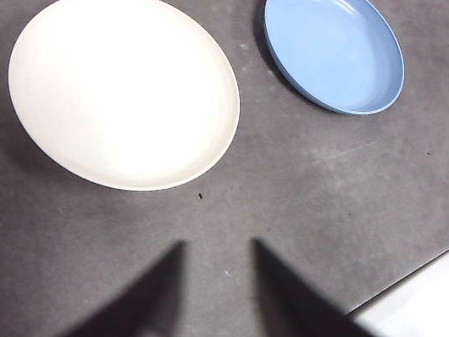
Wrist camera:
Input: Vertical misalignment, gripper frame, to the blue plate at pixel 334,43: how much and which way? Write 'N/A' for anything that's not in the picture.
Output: Up by 35 mm
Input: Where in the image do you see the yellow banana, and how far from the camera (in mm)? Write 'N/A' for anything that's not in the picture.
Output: N/A
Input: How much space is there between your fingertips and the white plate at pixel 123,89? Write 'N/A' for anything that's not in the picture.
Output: 273 mm
